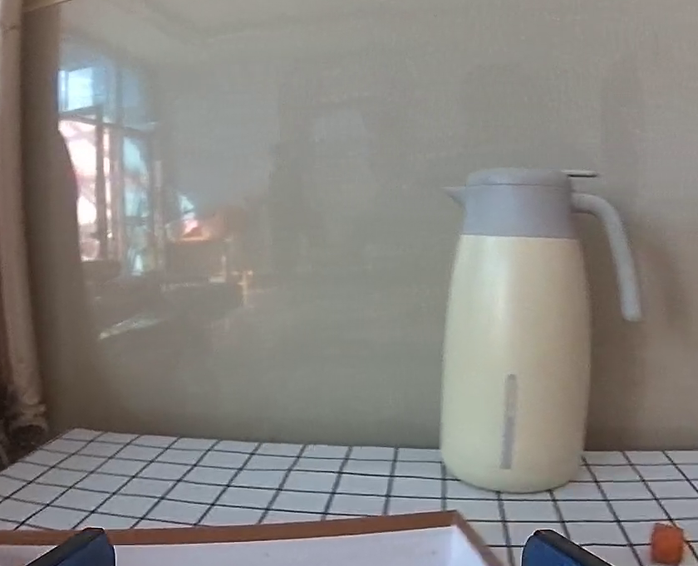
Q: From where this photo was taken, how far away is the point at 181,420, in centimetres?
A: about 70.7 cm
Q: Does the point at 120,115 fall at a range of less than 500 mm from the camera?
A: no
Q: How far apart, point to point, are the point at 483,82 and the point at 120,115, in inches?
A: about 16.3 in
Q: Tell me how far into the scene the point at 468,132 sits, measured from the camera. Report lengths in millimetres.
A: about 640 mm
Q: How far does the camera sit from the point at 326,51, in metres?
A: about 0.656 m
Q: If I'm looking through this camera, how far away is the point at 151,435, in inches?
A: about 26.3 in
